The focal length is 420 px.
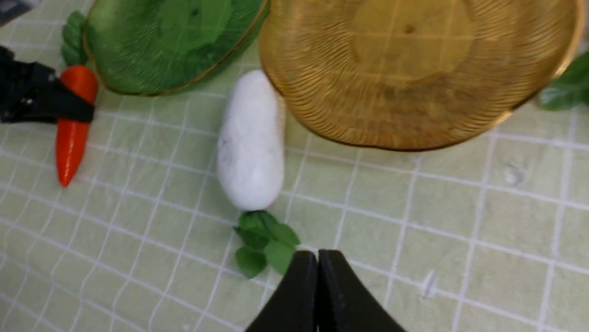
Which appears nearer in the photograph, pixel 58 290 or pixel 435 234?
pixel 435 234

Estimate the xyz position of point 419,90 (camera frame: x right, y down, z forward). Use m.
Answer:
(0.096, -0.069, 0.347)

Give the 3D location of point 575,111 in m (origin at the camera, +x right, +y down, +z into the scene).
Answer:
(0.198, -0.045, 0.305)

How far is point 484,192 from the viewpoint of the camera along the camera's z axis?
311mm

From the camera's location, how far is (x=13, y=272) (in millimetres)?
489

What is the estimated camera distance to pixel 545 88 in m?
0.283

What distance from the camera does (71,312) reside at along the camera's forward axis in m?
0.432

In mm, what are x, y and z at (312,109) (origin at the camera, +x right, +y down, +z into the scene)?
(8, -55, 352)

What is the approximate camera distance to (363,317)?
0.080 meters

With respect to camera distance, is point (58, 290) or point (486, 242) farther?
point (58, 290)

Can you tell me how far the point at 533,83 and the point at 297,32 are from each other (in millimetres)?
205

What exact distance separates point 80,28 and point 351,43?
341mm

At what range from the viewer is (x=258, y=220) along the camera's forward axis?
34.0 centimetres

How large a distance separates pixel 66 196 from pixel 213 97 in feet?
0.709

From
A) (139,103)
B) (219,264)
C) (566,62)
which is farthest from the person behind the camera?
(139,103)

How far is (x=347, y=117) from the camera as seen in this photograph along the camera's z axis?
1.131 ft

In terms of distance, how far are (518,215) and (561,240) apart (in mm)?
30

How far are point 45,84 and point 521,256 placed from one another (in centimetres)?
45.0

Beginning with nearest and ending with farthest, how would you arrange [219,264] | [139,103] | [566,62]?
1. [566,62]
2. [219,264]
3. [139,103]

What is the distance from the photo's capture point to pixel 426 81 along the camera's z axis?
35.1cm

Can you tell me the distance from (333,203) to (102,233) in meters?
0.261

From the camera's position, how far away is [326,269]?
101 mm
